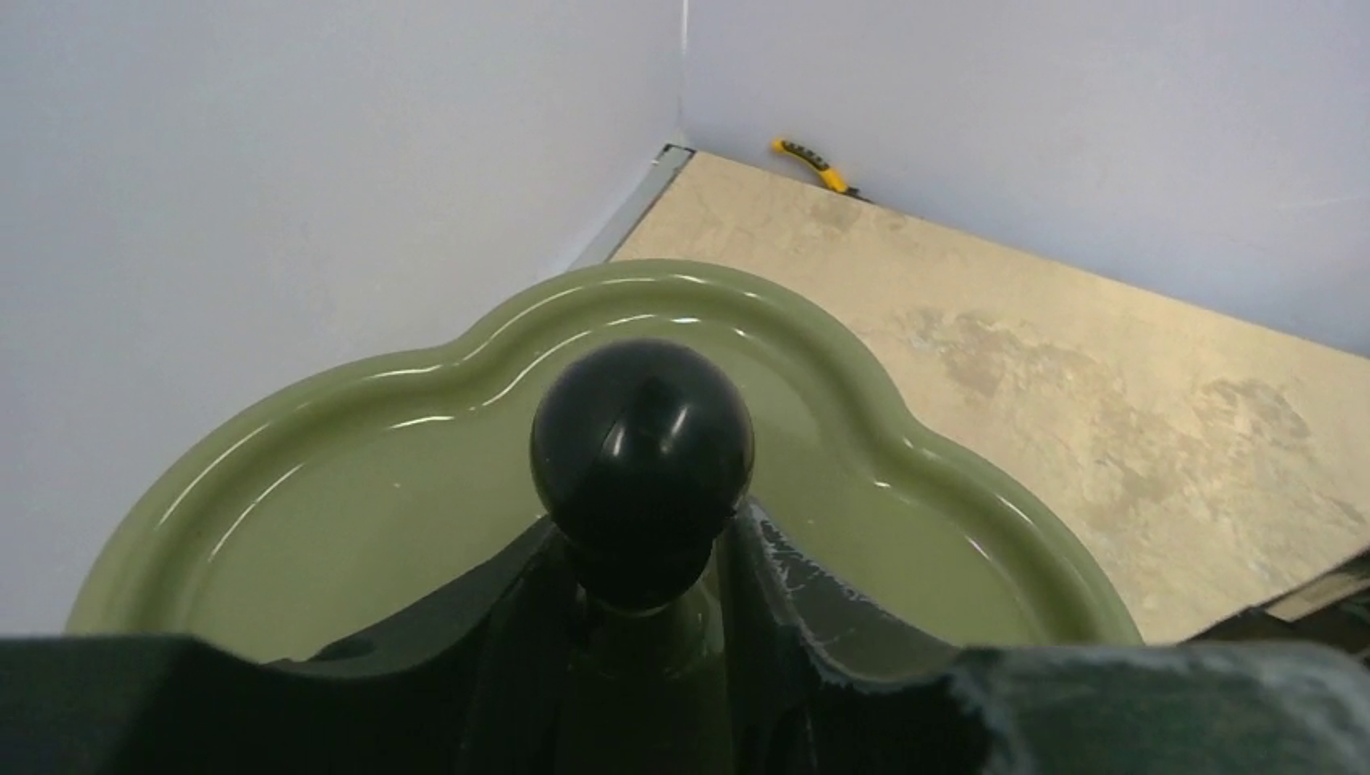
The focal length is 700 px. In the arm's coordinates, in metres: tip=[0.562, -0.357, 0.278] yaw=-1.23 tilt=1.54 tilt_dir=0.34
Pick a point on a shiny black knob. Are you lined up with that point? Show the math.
Shiny black knob: pixel (640, 444)
Where the gripper would land if lowered vertically: below the image
Error right in the image ≈ -0.001 m
Error up in the image ≈ -0.024 m, ignoring height (the point only appears above the landing spot because of the viewpoint)
Image right, in the arm's axes = (cos(yaw), sin(yaw)) = (cos(-1.23), sin(-1.23)) = (0.334, -0.942)
Image up, in the arm's axes = (-sin(yaw), cos(yaw)) = (0.942, 0.334)
Move = error right * image right + error up * image up = -0.001 * (0.334, -0.942) + (-0.024) * (0.942, 0.334) = (-0.023, -0.007) m
New position = tip + move = (0.562, -0.357) + (-0.023, -0.007) = (0.539, -0.364) m
Length of the move = sqrt((-0.023)^2 + (-0.007)^2) = 0.024 m
Lined up (within 0.02 m)? 0.024 >= 0.02, so no
